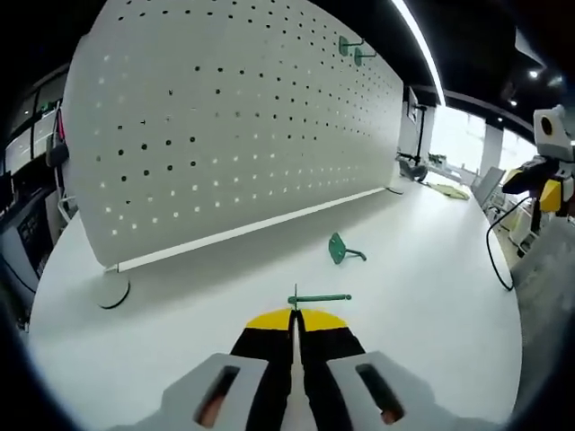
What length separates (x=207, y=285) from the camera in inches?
6.40

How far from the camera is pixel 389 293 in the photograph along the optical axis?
169 millimetres

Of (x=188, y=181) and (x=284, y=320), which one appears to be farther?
(x=188, y=181)

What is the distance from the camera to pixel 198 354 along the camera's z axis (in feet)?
0.33

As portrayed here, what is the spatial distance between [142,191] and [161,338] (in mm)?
137

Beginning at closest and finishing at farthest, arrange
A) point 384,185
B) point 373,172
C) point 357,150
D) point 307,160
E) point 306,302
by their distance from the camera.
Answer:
point 306,302 → point 307,160 → point 357,150 → point 373,172 → point 384,185

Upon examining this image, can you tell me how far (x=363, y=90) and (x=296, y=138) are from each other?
20.8 cm

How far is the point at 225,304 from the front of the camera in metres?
0.15

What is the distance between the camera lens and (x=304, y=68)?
0.20 meters

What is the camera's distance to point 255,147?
0.705 ft

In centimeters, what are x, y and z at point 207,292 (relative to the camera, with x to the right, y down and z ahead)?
(-7.9, 6.7, 15.5)

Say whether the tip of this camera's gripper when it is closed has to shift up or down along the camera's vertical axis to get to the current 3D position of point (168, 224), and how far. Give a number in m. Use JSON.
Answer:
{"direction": "up", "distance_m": 0.045}

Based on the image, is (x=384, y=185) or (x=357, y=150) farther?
(x=384, y=185)

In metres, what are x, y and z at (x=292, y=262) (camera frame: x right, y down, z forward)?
(0.000, 0.047, 0.208)

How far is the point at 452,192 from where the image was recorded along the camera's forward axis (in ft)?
2.18

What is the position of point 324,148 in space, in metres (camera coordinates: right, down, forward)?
(0.054, -0.118, 0.295)

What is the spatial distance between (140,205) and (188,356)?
14.8 cm

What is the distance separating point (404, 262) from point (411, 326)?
0.344 ft

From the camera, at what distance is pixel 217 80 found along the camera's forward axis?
147mm

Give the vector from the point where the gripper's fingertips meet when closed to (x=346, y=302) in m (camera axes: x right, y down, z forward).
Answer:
(0.053, 0.026, 0.036)

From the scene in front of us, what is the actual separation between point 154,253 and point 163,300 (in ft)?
0.23

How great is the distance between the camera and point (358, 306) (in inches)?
6.09

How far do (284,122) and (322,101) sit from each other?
8.4cm

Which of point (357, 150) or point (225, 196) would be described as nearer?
point (225, 196)

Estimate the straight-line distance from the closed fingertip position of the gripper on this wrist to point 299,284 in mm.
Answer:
57

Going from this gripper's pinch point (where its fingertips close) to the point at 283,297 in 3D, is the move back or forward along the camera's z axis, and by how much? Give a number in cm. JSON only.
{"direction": "forward", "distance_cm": 3.8}

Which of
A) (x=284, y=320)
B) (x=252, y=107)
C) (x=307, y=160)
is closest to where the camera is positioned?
(x=284, y=320)
